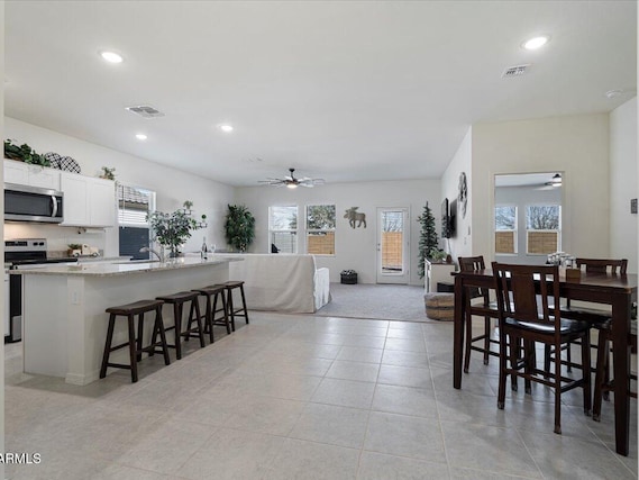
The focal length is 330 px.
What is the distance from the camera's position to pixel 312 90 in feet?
11.3

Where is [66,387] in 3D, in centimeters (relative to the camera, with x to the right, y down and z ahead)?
(-200, 117, 260)

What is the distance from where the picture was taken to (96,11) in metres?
2.26

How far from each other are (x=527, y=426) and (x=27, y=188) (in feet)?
18.6

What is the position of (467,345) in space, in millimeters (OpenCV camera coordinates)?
(1282, 911, 2838)

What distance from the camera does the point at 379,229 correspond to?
8806 millimetres

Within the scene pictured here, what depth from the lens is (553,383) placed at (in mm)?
2027

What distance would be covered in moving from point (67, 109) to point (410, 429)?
16.3ft

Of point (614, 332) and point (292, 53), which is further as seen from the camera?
point (292, 53)

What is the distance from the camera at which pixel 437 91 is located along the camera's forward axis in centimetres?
345

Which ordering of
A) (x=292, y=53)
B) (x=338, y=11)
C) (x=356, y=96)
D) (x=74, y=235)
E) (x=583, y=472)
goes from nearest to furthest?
(x=583, y=472), (x=338, y=11), (x=292, y=53), (x=356, y=96), (x=74, y=235)

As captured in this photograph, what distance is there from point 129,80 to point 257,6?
1789mm

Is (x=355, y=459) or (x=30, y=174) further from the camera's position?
(x=30, y=174)

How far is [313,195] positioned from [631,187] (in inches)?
263

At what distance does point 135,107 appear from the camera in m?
3.91

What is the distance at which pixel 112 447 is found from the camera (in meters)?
1.84

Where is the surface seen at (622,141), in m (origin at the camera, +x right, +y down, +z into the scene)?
(3.49, -1.14, 3.78)

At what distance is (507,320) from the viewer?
249cm

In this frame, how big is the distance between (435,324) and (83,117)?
5.38 m

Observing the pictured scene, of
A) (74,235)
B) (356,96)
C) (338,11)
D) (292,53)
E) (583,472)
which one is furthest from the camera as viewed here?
(74,235)

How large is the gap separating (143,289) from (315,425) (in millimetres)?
2252

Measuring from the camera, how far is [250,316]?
16.6 ft
